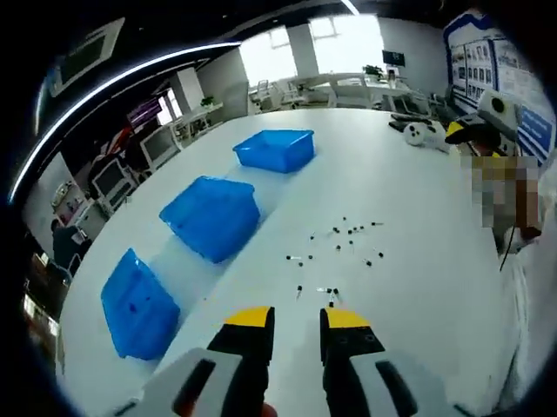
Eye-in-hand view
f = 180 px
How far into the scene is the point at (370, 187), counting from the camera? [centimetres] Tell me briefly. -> 29.2 centimetres or so.
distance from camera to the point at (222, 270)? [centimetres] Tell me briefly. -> Somewhere near 23.7 centimetres.
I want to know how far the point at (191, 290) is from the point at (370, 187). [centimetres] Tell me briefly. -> ~32.6 centimetres
